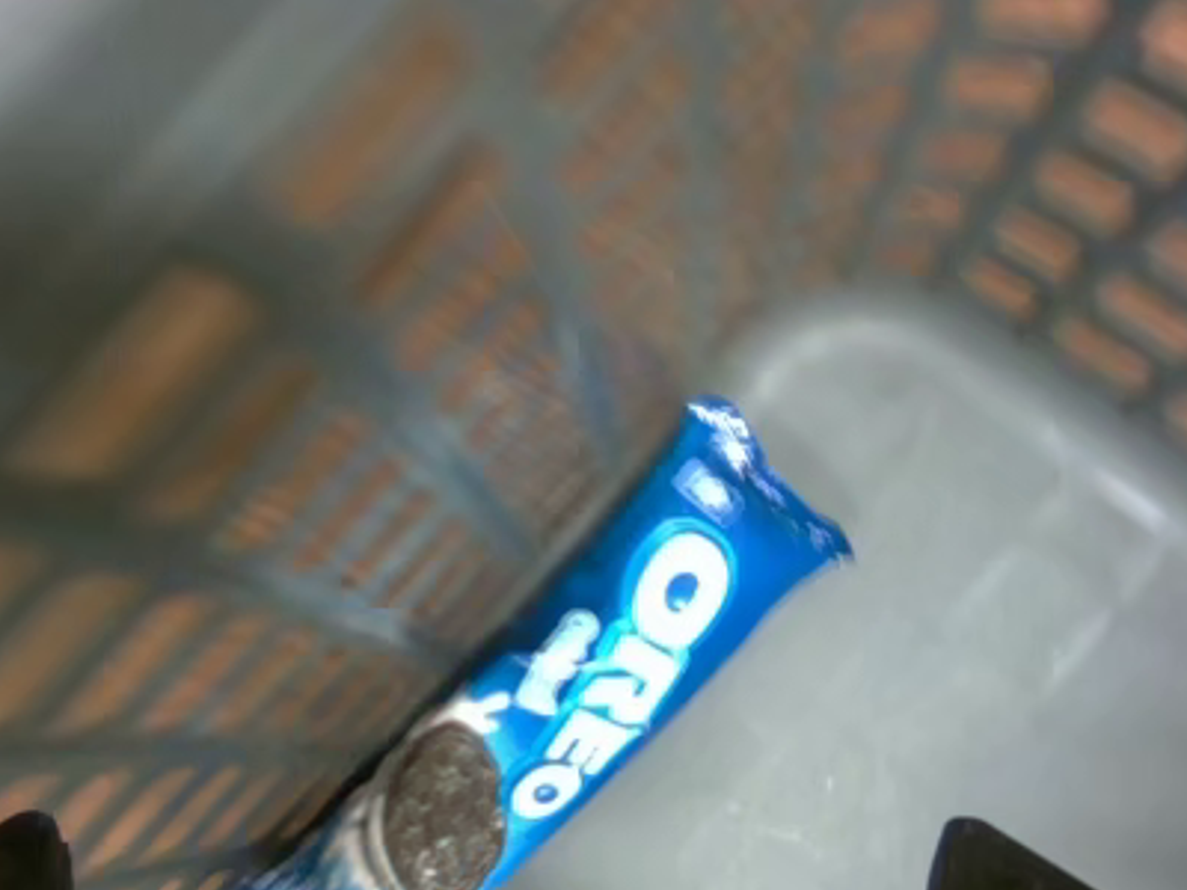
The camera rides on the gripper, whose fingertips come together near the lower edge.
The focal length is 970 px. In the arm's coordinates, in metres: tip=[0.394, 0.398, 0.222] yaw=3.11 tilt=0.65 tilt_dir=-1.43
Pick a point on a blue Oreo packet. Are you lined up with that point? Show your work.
Blue Oreo packet: at (710, 541)
Spot straight below the gripper: (563, 771)
Gap right in the image ≈ 0.040 m
Gap up in the image ≈ 0.060 m
Image right, in the arm's axes = (cos(yaw), sin(yaw)) = (cos(3.11), sin(3.11)) = (-1.000, 0.032)
Image up, in the arm's axes = (-sin(yaw), cos(yaw)) = (-0.032, -1.000)
Move = gap right · image right + gap up · image up = 0.040 · (-1.000, 0.032) + 0.060 · (-0.032, -1.000) = (-0.042, -0.059) m
Target = tip + move = (0.394, 0.398) + (-0.042, -0.059) = (0.352, 0.339) m
Length of the move = √((-0.042)² + (-0.059)²) = 0.072 m
Lined up (within 0.02 m)? 0.072 ≥ 0.02, so no
